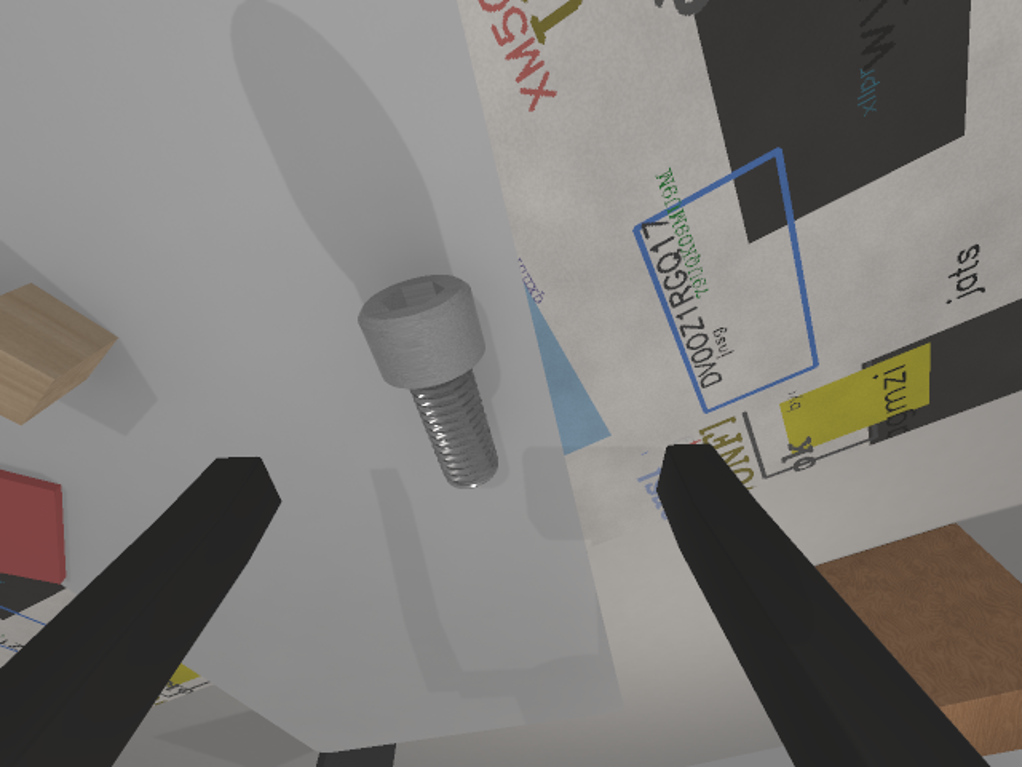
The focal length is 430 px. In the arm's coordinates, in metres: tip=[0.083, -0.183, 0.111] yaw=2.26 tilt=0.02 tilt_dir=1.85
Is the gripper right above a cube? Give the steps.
Cube: at (43, 350)
Going straight down, the gripper lands at: (474, 349)
Error right in the picture ≈ -0.114 m
Error up in the picture ≈ 0.015 m
Picture right, in the arm's axes = (cos(yaw), sin(yaw)) = (cos(2.26), sin(2.26)) = (-0.636, 0.772)
Picture up, in the arm's axes = (-sin(yaw), cos(yaw)) = (-0.772, -0.636)
Move = error right · picture right + error up · picture up = -0.114 · (-0.636, 0.772) + 0.015 · (-0.772, -0.636) = (0.061, -0.098) m
Target = tip + move = (0.083, -0.183) + (0.061, -0.098) = (0.144, -0.281) m
Distance to move = √(0.061² + (-0.098)²) = 0.115 m
Lined up (within 0.02 m)? 0.115 ≥ 0.02, so no
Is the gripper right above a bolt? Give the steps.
Bolt: at (435, 358)
Going straight down, the gripper lands at: (474, 349)
Error right in the picture ≈ -0.007 m
Error up in the picture ≈ 0.015 m, ignoring height (the point only appears below the landing spot because of the viewpoint)
Picture right, in the arm's axes = (cos(yaw), sin(yaw)) = (cos(2.26), sin(2.26)) = (-0.636, 0.772)
Picture up, in the arm's axes = (-sin(yaw), cos(yaw)) = (-0.772, -0.636)
Move = error right · picture right + error up · picture up = -0.007 · (-0.636, 0.772) + 0.015 · (-0.772, -0.636) = (-0.007, -0.015) m
Target = tip + move = (0.083, -0.183) + (-0.007, -0.015) = (0.076, -0.198) m
Distance to move = √((-0.007)² + (-0.015)²) = 0.017 m
Lined up (within 0.02 m)? 0.017 < 0.02, so yes
